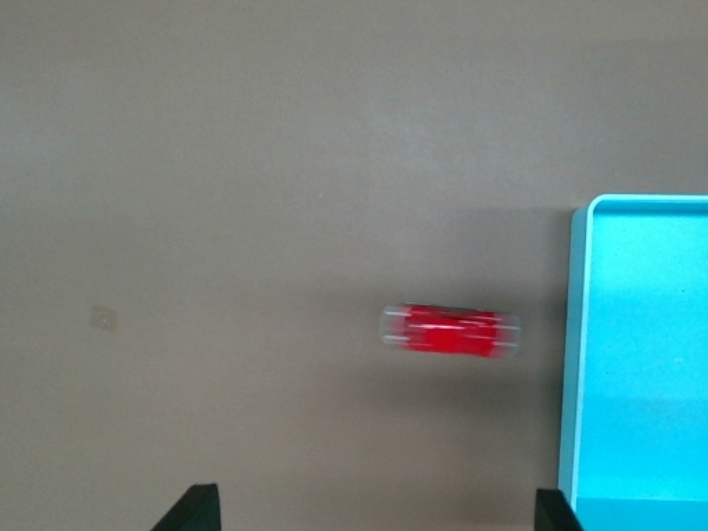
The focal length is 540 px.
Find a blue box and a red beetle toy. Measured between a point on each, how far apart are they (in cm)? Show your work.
Blue box: at (575, 362), depth ≈ 47.3 cm
Red beetle toy: at (452, 330), depth ≈ 49.4 cm
Difference in the image plane ≈ 11.1 cm
Depth difference = 49.4 − 47.3 = 2.1 cm
Straight-line distance = √(difference in the image plane² + depth difference²) = √(11.1² + 2.1²) = 11.3 cm
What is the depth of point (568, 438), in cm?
50.8
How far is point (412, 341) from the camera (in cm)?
51.1
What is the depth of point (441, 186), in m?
0.518
